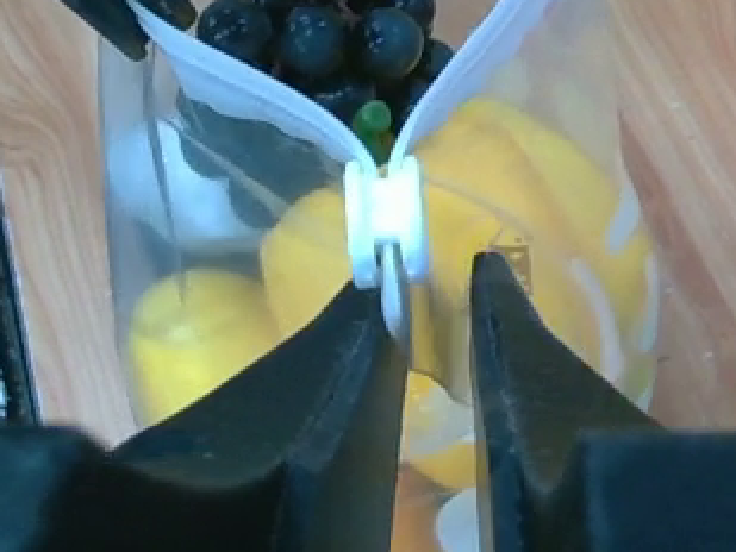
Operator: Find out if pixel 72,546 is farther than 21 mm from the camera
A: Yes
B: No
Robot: A
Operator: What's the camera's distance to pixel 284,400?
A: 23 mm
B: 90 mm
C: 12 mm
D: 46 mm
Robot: B
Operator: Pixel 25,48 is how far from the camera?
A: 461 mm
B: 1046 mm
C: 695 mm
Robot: A
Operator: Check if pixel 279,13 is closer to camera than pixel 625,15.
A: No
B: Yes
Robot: B
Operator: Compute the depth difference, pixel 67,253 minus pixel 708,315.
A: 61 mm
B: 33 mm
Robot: A
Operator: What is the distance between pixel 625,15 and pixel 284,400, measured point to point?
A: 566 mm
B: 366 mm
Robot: B
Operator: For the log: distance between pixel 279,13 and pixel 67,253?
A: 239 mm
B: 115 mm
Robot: A
